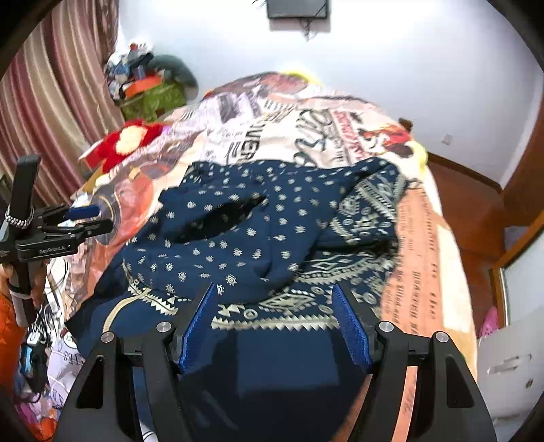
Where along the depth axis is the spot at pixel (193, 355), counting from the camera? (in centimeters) 6.8 centimeters
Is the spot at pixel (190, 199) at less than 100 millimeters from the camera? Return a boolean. False
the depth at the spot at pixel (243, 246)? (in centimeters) 23.0 centimeters
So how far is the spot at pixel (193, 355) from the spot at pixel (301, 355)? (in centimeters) 9.2 centimeters
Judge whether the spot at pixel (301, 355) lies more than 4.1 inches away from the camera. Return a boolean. True
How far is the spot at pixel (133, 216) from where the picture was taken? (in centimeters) 40.3 centimeters
